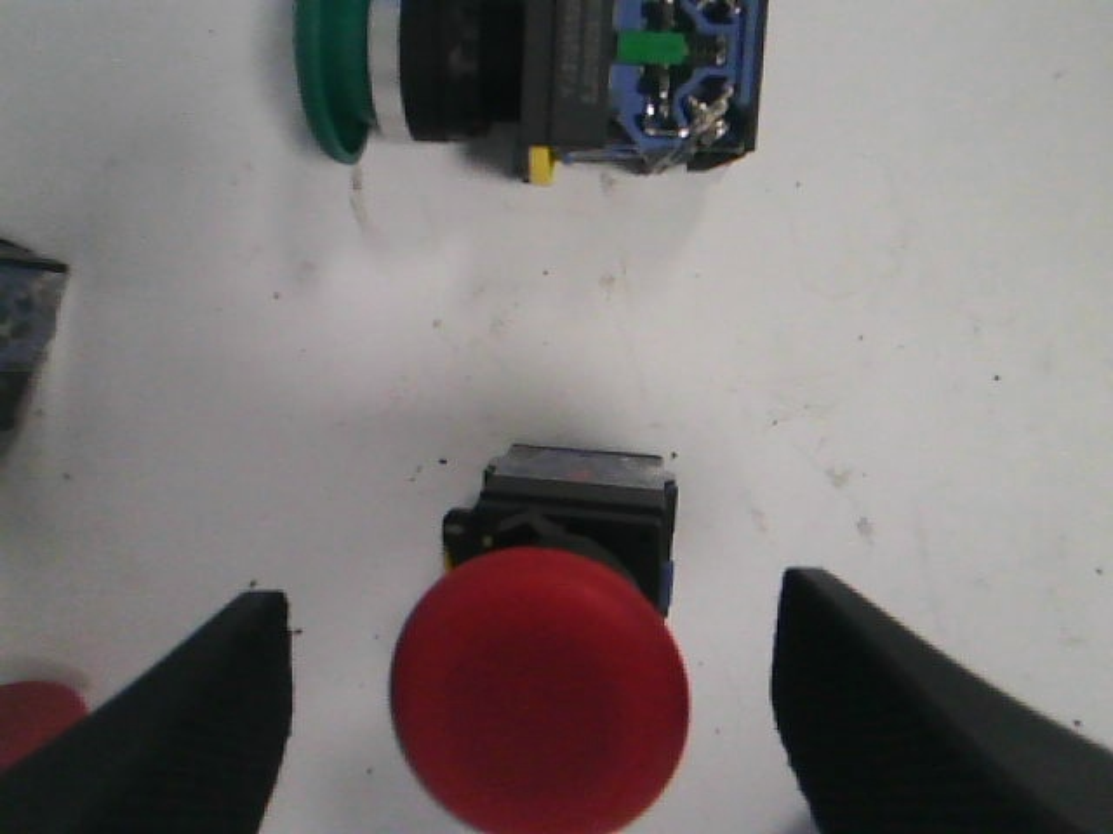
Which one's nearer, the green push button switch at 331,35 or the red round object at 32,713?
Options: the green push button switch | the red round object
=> the green push button switch
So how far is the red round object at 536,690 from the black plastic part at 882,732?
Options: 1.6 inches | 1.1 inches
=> 1.6 inches
